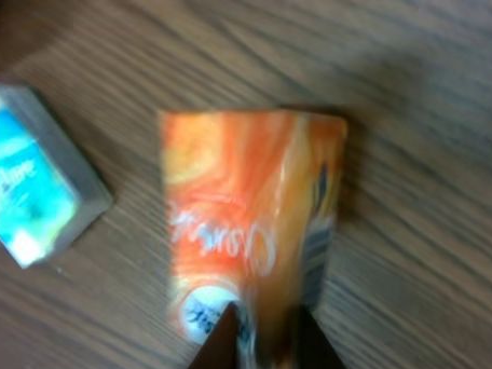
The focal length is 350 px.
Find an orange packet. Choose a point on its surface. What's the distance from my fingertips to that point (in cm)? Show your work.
Where the fingertips would meet: pixel (276, 321), depth ~ 9.5 cm
Orange packet: pixel (253, 161), depth ~ 10.0 cm
Ahead = object depth - fingertip depth = 10.0 - 9.5 = 0.5 cm
Right of the fingertips ~ -0.7 cm
Down from the fingertips ~ -4.4 cm
Distance = sqrt(ahead**2 + right**2 + down**2) = sqrt(0.5**2 + (-0.7)**2 + (-4.4)**2) = 4.5 cm
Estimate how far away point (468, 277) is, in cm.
13.9
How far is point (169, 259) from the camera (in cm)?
17.7
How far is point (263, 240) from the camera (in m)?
0.098
